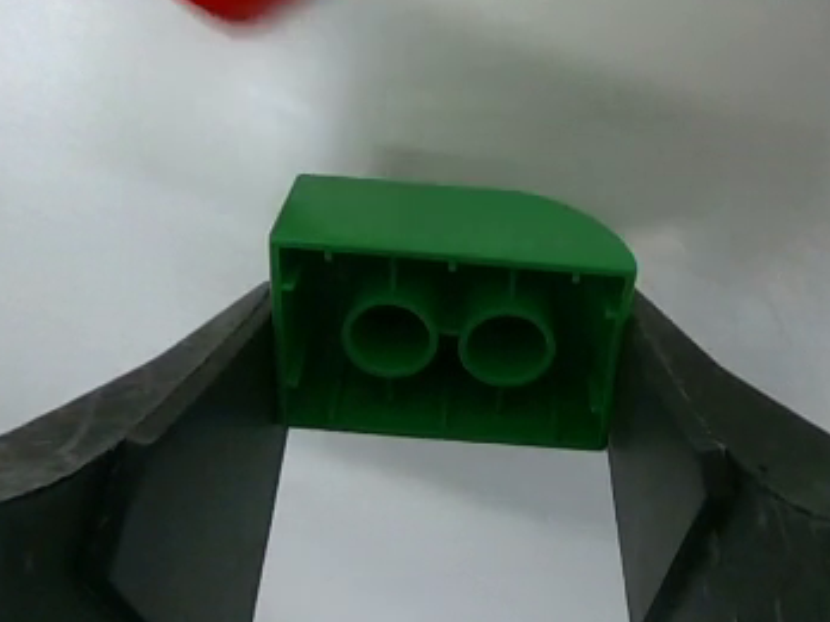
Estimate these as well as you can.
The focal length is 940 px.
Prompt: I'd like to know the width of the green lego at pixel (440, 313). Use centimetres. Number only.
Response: 4.7

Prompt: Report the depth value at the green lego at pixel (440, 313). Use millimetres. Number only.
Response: 129

